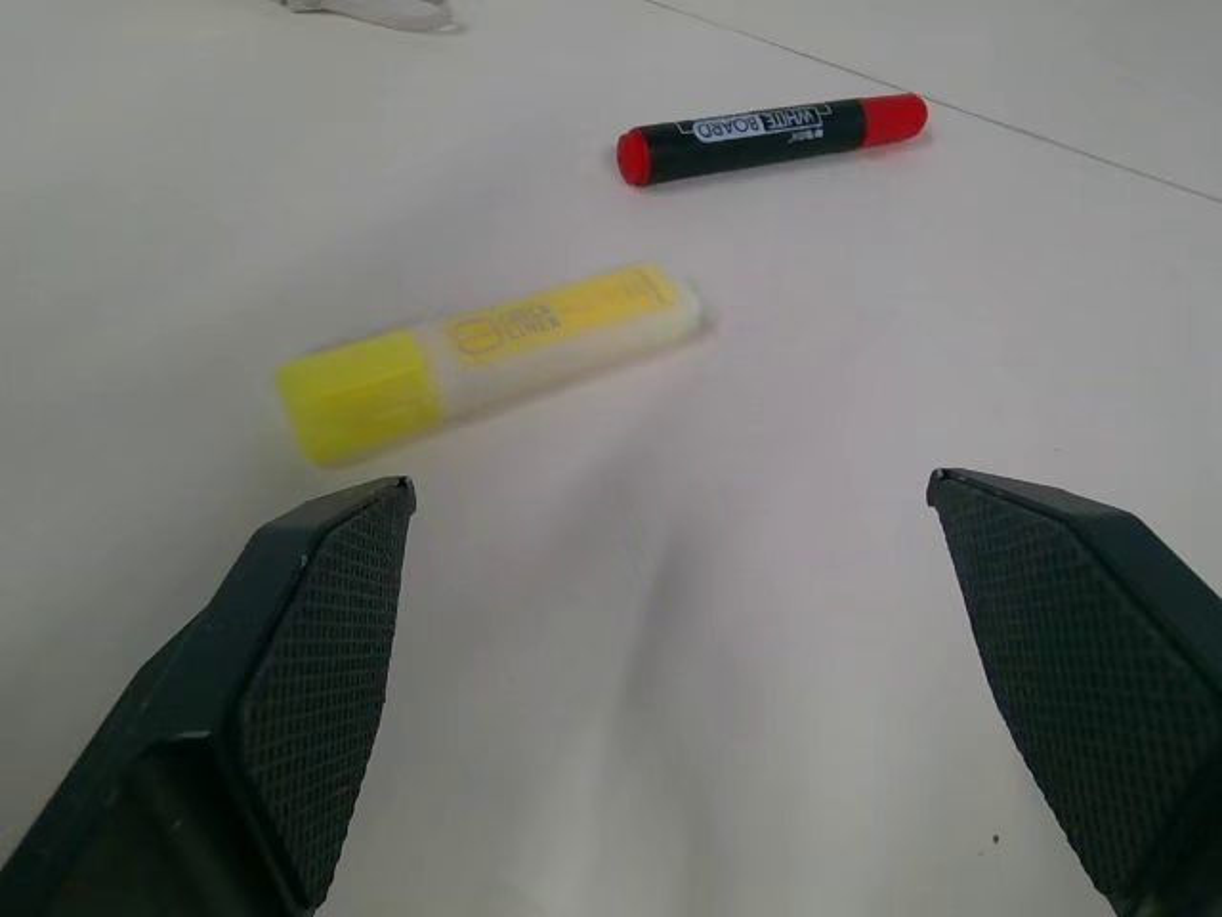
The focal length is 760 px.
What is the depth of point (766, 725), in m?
0.141
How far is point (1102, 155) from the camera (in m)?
0.295
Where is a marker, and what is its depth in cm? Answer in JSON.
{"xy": [772, 136], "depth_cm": 25.8}
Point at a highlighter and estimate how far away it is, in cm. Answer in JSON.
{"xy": [485, 356], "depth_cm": 18.2}
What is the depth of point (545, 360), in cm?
18.8
